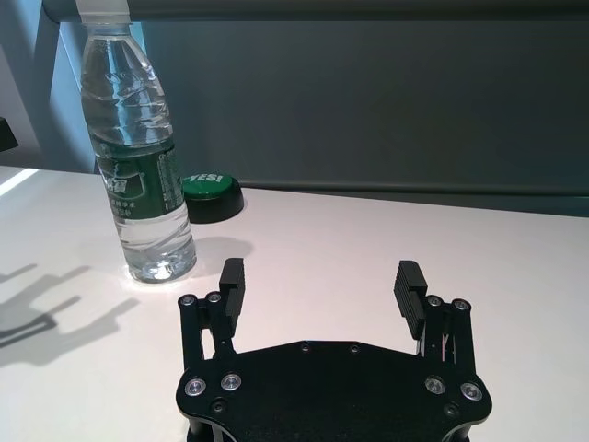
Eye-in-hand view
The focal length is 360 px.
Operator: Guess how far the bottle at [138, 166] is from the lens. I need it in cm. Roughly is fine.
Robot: Roughly 27 centimetres.
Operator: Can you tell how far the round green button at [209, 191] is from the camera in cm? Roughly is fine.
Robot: Roughly 41 centimetres.
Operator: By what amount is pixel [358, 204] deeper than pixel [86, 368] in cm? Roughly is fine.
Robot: Roughly 21 centimetres.
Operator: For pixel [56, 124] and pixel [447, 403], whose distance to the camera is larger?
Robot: Pixel [56, 124].
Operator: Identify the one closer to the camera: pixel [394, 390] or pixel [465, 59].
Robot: Pixel [394, 390].
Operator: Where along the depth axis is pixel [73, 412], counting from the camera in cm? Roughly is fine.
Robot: Roughly 22 centimetres.
